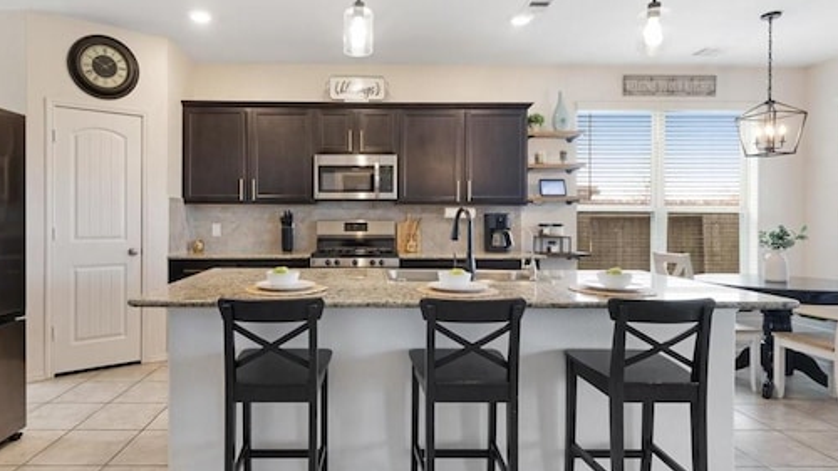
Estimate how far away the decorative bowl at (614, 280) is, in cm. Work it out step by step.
Edges: (597, 277), (631, 280)
Actual size ≈ 14.6 cm
Size in pixels = √((631 − 597)² + (280 − 277)²) = 34 px
Focal length ≈ 530 px
Depth = focal length × actual size ÷ size in pixels = 530 × 14.6 ÷ 34 = 227.6 cm
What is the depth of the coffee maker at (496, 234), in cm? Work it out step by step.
Edges: (498, 212), (498, 252)
Actual size ≈ 38.1 cm
Size in pixels = 252 − 212 = 40 px
Depth = focal length × actual size ÷ size in pixels = 530 × 38.1 ÷ 40 = 504.8 cm
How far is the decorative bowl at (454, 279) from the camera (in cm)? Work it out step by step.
Edges: (437, 278), (471, 278)
Actual size ≈ 14.2 cm
Size in pixels = 471 − 437 = 34 px
Depth = focal length × actual size ÷ size in pixels = 530 × 14.2 ÷ 34 = 221.4 cm
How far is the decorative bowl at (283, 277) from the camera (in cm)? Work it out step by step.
Edges: (266, 277), (300, 277)
Actual size ≈ 14.3 cm
Size in pixels = 300 − 266 = 34 px
Depth = focal length × actual size ÷ size in pixels = 530 × 14.3 ÷ 34 = 222.9 cm
